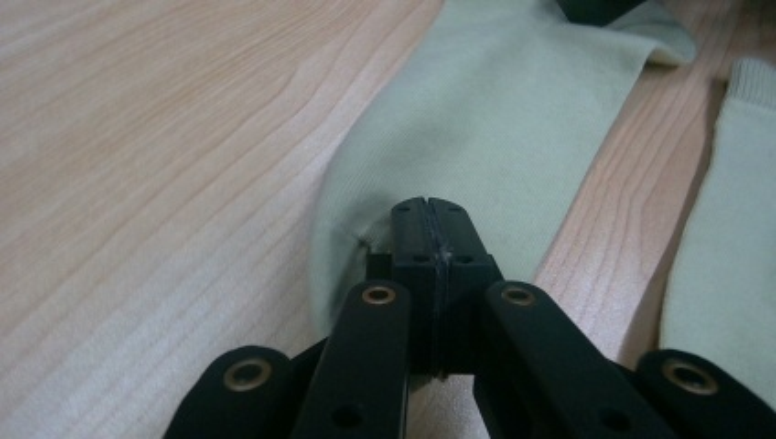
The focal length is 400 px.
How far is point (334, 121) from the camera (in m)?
0.130
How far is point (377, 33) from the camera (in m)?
0.148
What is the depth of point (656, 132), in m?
0.137
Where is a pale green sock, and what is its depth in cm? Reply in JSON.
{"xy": [478, 132], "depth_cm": 11.6}
